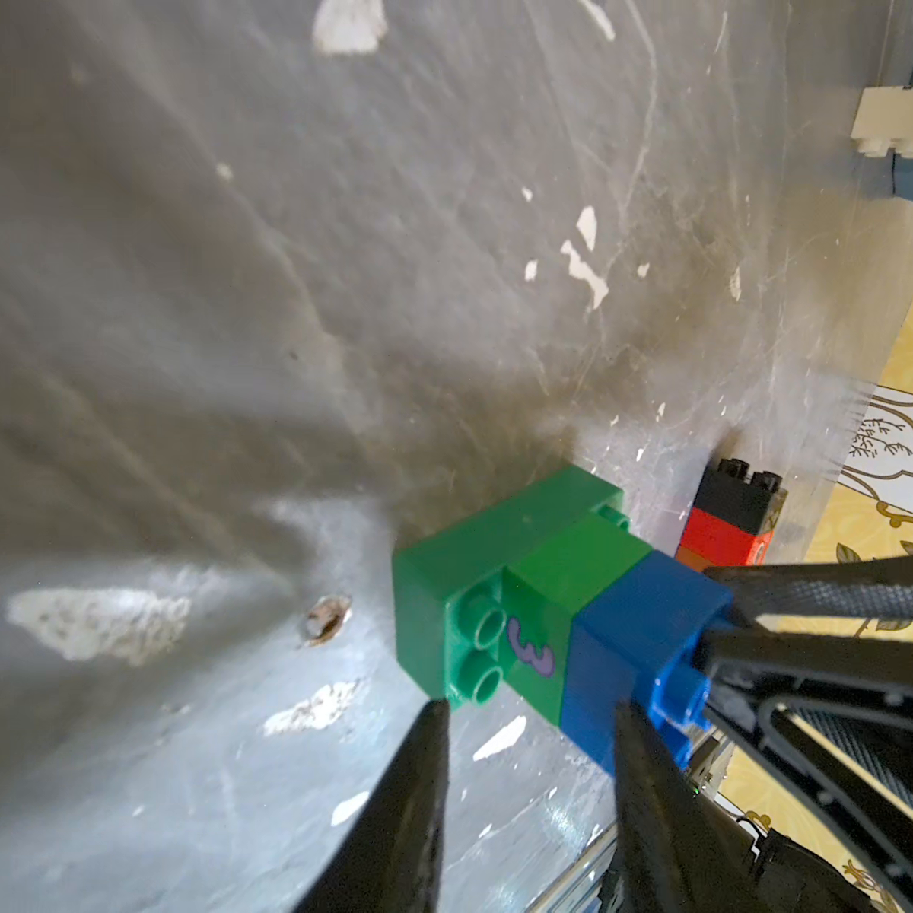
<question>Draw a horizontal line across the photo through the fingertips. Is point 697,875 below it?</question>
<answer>yes</answer>
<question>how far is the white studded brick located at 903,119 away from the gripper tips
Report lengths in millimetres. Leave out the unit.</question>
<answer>287</answer>
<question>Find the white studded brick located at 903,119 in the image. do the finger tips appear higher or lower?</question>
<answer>lower</answer>
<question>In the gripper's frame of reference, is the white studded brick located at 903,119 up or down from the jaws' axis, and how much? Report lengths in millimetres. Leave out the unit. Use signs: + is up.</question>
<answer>106</answer>
